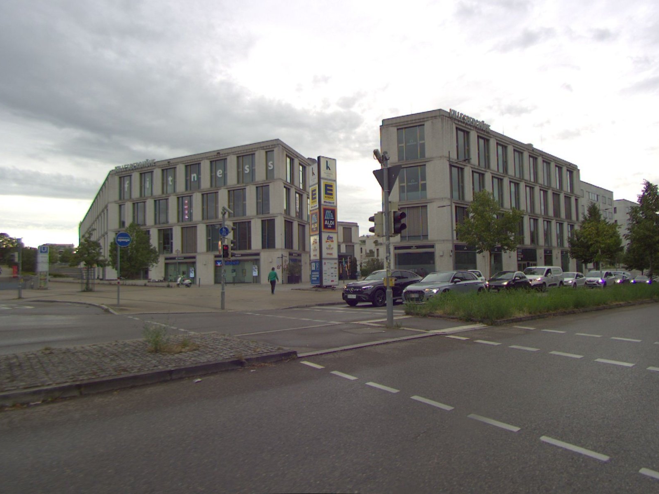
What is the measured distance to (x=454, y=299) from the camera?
11.7 metres

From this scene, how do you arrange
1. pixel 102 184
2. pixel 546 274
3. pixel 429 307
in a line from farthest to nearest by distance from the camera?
pixel 102 184, pixel 546 274, pixel 429 307

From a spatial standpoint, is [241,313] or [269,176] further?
[269,176]

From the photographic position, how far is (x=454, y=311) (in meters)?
11.6

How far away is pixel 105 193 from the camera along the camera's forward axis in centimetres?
6104

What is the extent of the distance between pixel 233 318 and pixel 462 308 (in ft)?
21.3

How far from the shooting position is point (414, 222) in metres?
41.1

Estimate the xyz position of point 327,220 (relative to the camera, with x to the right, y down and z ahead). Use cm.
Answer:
(-21, -191, 3065)

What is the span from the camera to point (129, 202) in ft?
187

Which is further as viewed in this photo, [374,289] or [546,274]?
[546,274]

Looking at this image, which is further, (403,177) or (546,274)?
(403,177)

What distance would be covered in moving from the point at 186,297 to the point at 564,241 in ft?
188

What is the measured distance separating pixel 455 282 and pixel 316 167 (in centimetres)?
1685

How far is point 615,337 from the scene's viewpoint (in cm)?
830

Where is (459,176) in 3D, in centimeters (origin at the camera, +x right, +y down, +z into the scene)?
(1355, -713, 4302)

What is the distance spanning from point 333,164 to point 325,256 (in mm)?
7001

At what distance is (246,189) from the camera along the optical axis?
1935 inches

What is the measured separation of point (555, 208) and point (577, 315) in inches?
2112

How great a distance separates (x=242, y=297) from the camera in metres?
19.8

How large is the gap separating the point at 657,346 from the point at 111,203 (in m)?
63.9

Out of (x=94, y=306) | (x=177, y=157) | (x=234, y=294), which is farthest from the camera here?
(x=177, y=157)

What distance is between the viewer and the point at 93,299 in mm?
18810

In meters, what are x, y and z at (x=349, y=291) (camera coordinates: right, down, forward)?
(0.85, 1.92, 18.12)
